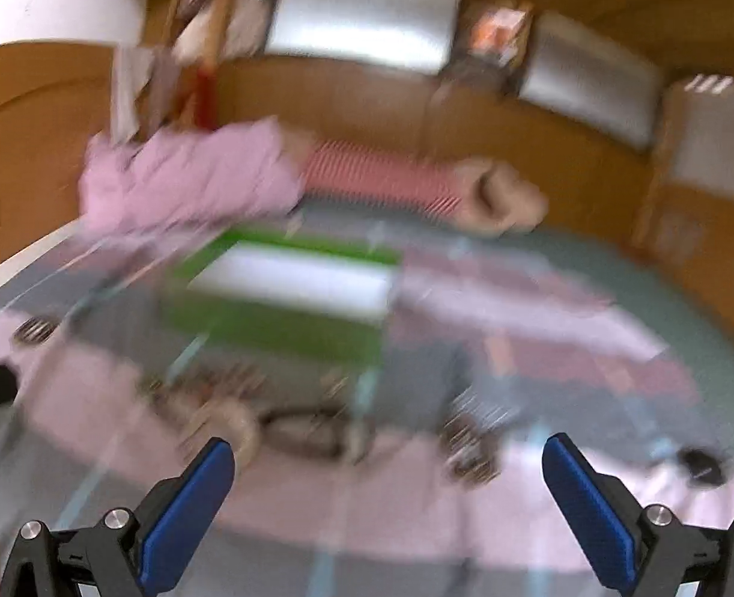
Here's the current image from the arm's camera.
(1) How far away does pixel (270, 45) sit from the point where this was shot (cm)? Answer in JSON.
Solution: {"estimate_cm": 120.4}
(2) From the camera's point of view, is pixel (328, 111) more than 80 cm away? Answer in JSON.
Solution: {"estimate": true}
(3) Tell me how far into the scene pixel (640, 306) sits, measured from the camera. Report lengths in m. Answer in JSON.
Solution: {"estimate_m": 0.757}
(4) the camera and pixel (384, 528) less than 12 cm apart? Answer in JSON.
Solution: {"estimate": false}
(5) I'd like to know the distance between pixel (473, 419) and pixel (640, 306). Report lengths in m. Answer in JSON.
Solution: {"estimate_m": 0.737}
